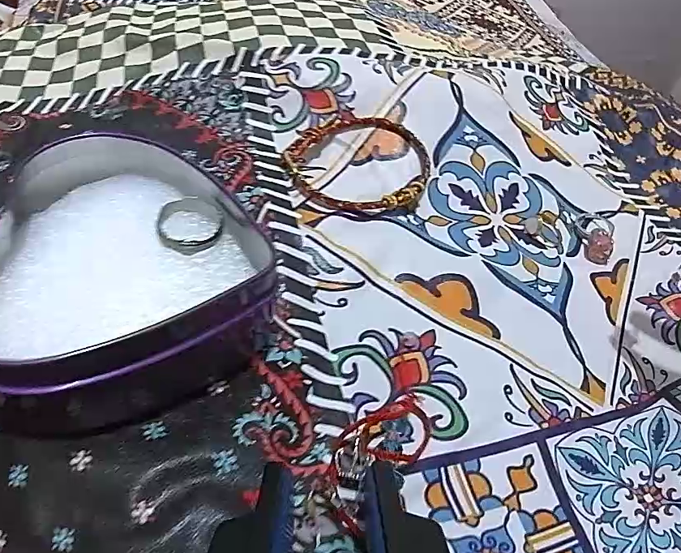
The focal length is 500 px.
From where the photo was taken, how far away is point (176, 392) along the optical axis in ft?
0.44

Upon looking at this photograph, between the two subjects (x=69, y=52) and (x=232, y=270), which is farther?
(x=69, y=52)

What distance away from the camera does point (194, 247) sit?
0.15 metres

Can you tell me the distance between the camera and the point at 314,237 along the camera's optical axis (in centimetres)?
18.9

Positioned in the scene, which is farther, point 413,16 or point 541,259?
point 413,16

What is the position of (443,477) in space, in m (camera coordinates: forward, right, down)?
(0.136, 0.031, 0.058)

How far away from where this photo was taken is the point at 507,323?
7.16 inches

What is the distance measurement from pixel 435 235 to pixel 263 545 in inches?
6.00

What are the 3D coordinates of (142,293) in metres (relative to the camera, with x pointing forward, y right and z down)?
(0.134, -0.056, 0.004)

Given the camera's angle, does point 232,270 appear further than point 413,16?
No

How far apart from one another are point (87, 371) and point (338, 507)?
7.4cm

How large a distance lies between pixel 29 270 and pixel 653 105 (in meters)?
0.37

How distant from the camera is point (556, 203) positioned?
0.24 meters

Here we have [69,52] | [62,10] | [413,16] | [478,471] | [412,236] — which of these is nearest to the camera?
[478,471]

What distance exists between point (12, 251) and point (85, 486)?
0.08m

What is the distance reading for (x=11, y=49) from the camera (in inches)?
9.27

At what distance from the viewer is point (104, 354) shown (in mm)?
108

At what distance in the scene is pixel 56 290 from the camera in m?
0.13

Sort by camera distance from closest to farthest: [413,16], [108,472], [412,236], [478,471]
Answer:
[108,472] < [478,471] < [412,236] < [413,16]

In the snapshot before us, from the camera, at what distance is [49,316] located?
12.3cm

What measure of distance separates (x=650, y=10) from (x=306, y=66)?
2126 mm

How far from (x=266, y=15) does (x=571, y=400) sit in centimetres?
25.8

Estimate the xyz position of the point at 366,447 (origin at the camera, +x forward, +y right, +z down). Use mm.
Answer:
(139, 8, 50)
